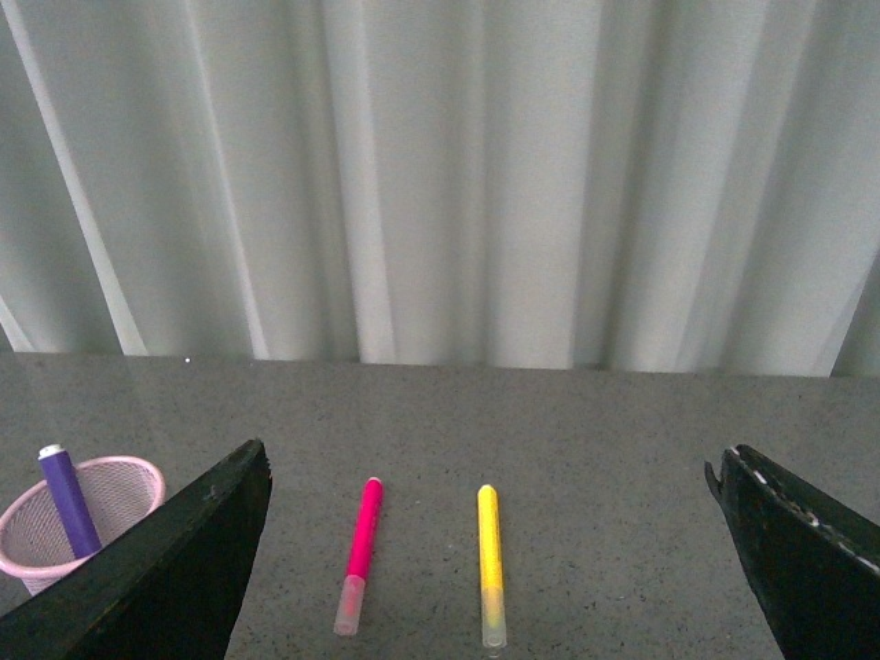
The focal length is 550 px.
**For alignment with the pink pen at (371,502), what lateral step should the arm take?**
6.5 cm to the left.

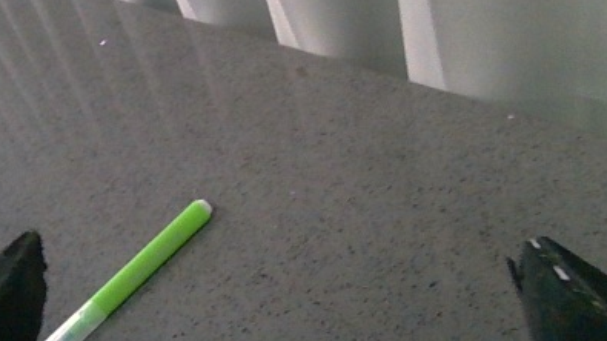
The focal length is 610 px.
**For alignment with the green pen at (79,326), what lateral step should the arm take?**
9.4 cm to the left.

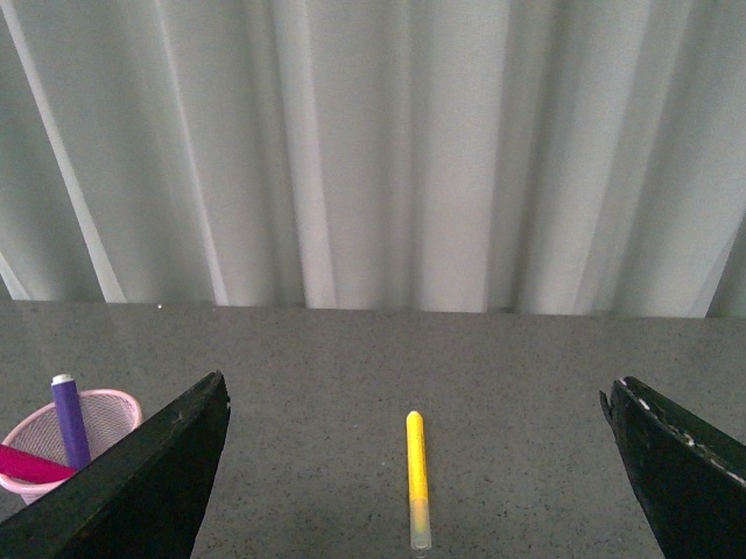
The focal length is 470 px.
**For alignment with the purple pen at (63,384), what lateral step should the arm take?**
23.9 cm to the left.

